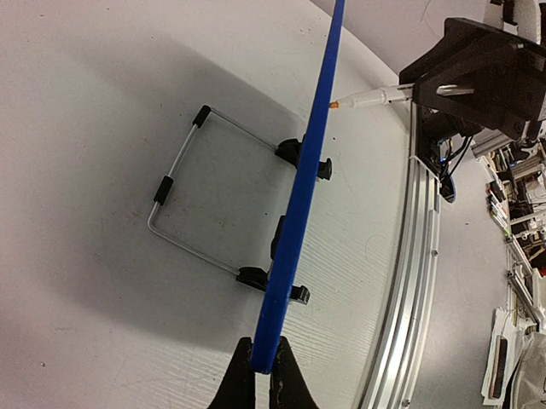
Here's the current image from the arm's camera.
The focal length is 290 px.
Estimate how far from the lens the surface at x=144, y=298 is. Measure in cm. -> 22.3 cm
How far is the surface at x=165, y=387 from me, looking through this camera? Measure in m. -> 0.203 m
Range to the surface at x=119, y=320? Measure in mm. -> 206 mm
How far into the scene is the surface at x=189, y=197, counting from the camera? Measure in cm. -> 27.5 cm
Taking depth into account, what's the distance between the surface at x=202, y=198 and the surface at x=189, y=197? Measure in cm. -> 1.3 cm
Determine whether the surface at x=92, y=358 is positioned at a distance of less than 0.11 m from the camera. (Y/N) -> N
